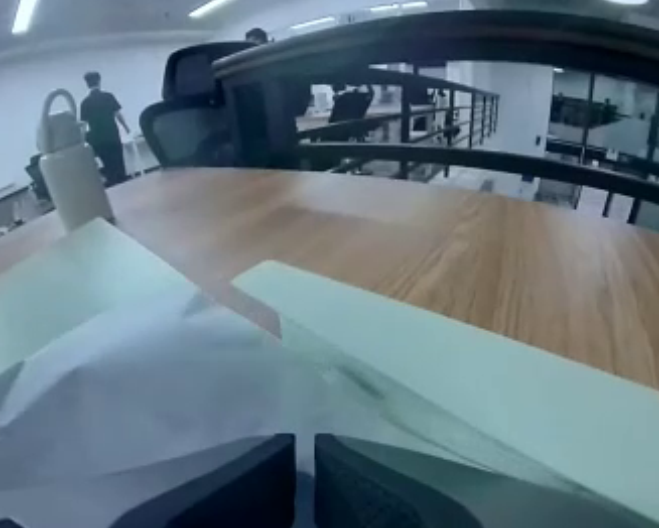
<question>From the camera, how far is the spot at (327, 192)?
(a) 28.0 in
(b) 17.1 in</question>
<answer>b</answer>
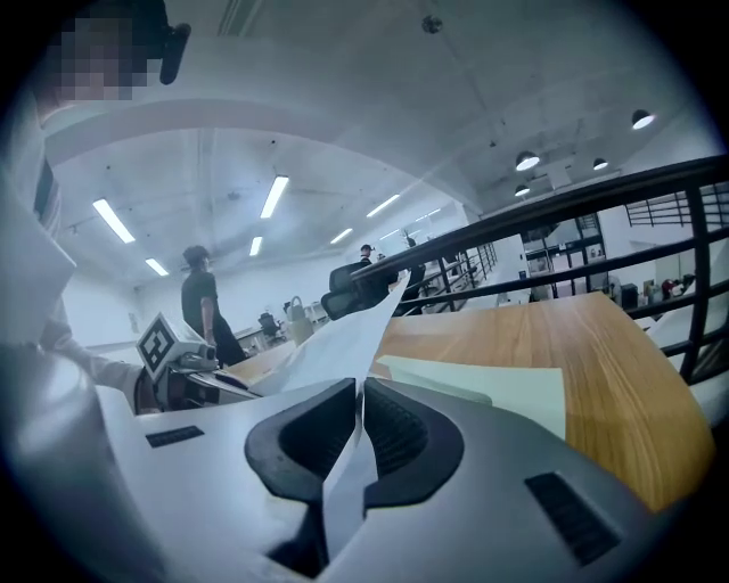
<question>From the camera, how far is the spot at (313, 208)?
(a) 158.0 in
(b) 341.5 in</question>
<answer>a</answer>
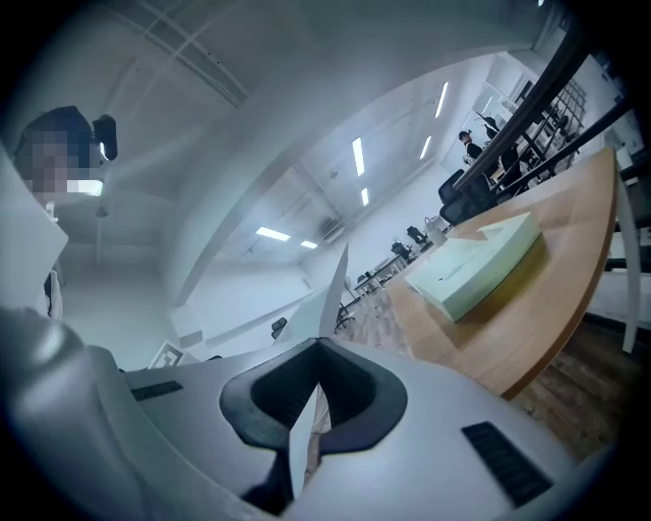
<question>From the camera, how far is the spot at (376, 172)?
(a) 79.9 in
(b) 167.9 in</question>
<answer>b</answer>
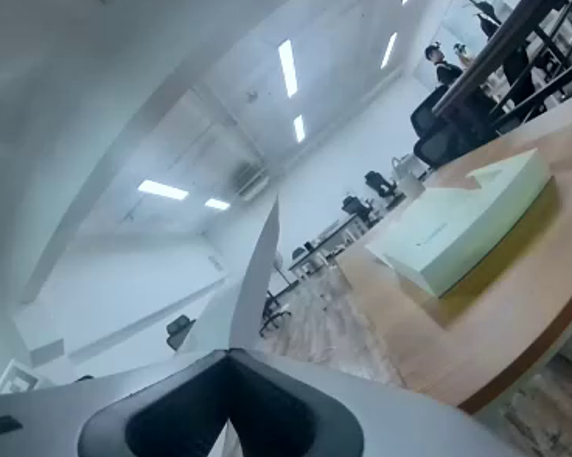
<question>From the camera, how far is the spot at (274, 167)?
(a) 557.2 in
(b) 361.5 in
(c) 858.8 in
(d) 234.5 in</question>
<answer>d</answer>
